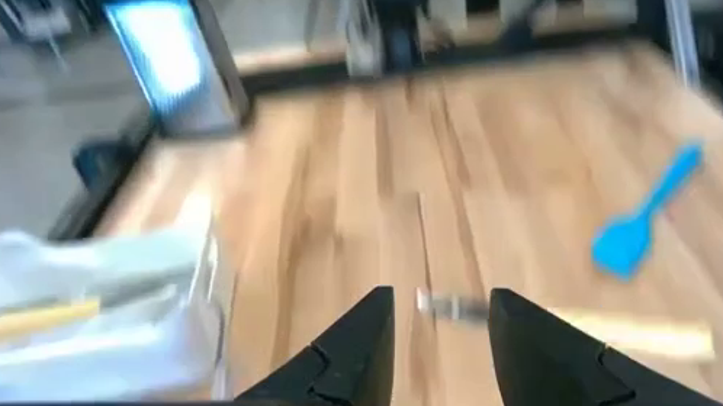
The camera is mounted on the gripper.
Query: Need to know how much deeper the spot at pixel (x=5, y=174) is than the spot at pixel (x=286, y=313). I need it in cm.
Result: The distance from the camera to the spot at pixel (x=5, y=174) minus the distance to the spot at pixel (x=286, y=313) comes out to 212.8 centimeters.
Query: Need to know how much deeper the spot at pixel (x=407, y=15) is than the spot at pixel (x=272, y=360). I need it in cm.
Result: The distance from the camera to the spot at pixel (x=407, y=15) minus the distance to the spot at pixel (x=272, y=360) comes out to 29.5 centimeters.
Query: Distance of the spot at pixel (x=450, y=80) from the lens (cm)?
Result: The spot at pixel (x=450, y=80) has a depth from the camera of 67.7 centimeters.
Query: Between the spot at pixel (x=109, y=160) and the spot at pixel (x=272, y=360), what's the distance (cm)?
Result: The 3D distance between the spot at pixel (x=109, y=160) and the spot at pixel (x=272, y=360) comes to 39.6 centimeters.
